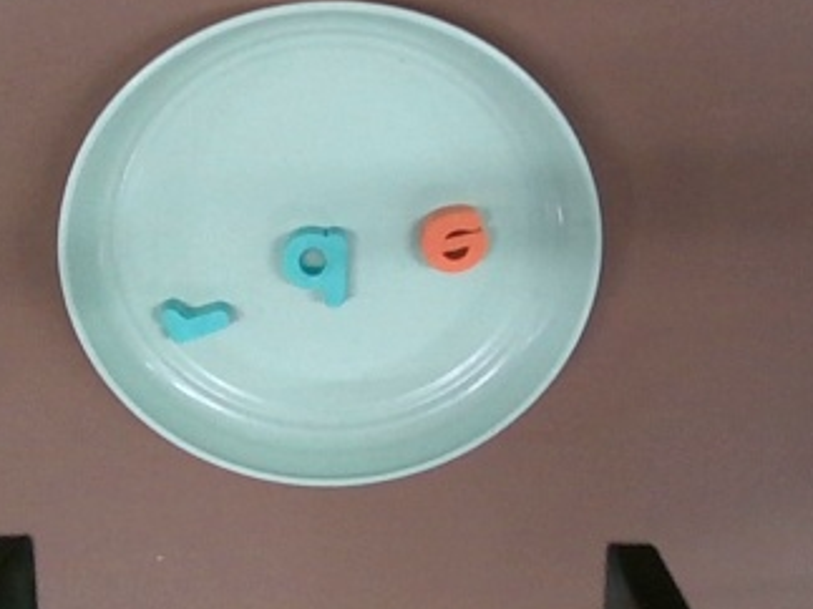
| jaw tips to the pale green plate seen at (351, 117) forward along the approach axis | 8.1 in. |
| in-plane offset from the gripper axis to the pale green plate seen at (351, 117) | 0.1 in left, then 2.8 in up. |
